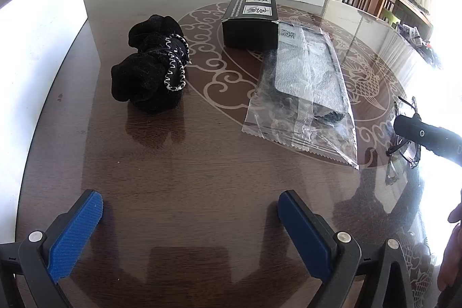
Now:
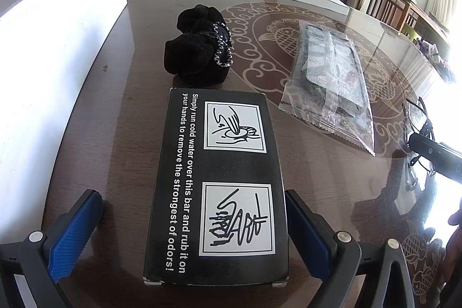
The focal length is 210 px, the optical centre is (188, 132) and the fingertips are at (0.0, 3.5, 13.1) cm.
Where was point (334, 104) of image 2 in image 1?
[309, 116]
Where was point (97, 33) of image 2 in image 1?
[51, 59]
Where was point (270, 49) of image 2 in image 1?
[236, 55]
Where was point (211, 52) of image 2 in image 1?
[161, 73]
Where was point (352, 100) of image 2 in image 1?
[329, 106]
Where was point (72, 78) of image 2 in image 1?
[25, 114]
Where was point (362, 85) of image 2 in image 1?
[341, 86]
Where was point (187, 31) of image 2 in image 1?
[139, 48]
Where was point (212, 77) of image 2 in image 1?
[165, 102]
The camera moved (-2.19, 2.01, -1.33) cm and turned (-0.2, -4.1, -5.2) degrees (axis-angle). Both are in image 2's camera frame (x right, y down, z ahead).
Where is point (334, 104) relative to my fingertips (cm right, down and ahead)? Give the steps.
Match in image 1: (309, 116)
Lens distortion: too large to triangulate
Estimated depth ≈ 15.1 cm
Right of the camera ≈ 12.9 cm
Down from the camera ≈ -2.5 cm
Offset = (right, down, depth) − fingertips = (12.9, -2.5, 15.1) − (0.0, 3.5, 13.1) = (12.9, -6.0, 2.0) cm
If I closed now, would that point be between the fingertips? no
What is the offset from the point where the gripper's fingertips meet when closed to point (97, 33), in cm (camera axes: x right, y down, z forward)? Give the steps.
Match in image 1: (51, 59)
Lens distortion: too large to triangulate
Estimated depth ≈ 20.2 cm
Right of the camera ≈ -10.3 cm
Down from the camera ≈ -11.2 cm
Offset = (right, down, depth) − fingertips = (-10.3, -11.2, 20.2) − (0.0, 3.5, 13.1) = (-10.3, -14.7, 7.1) cm
If I closed now, would that point be between the fingertips? no
